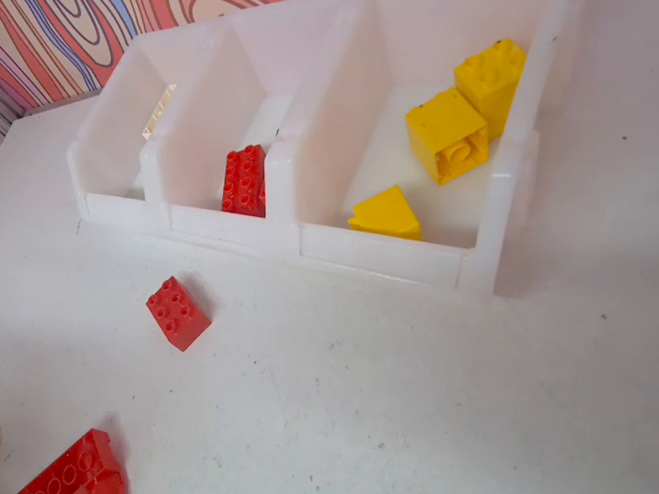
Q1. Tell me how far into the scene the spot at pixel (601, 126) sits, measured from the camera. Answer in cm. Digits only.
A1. 32.8

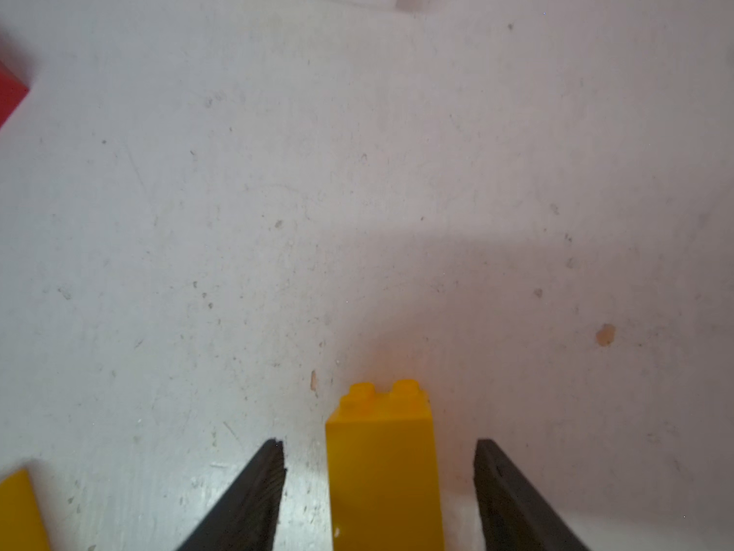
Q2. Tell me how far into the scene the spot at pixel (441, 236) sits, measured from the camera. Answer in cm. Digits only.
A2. 12.9

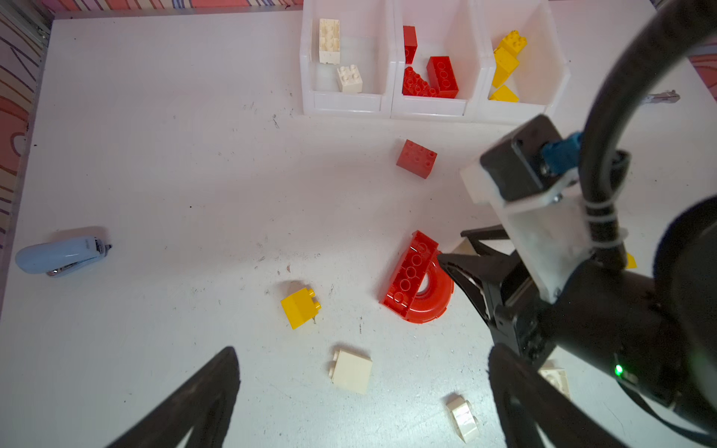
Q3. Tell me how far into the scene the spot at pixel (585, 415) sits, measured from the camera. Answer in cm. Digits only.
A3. 6.1

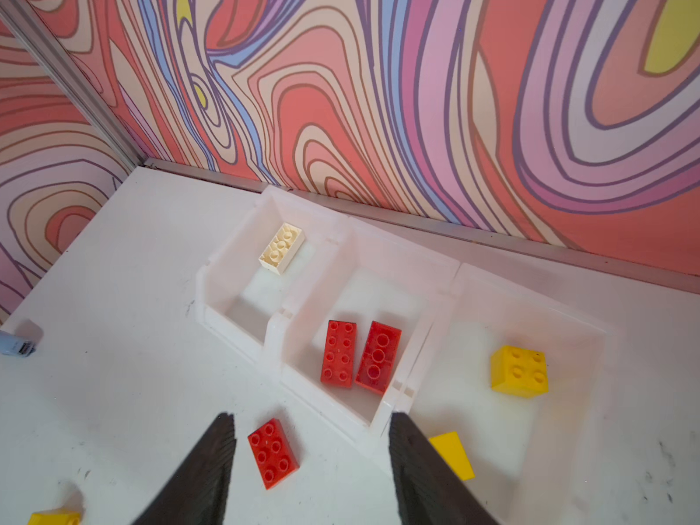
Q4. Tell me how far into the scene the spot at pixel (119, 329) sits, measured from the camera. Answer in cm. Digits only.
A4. 38.3

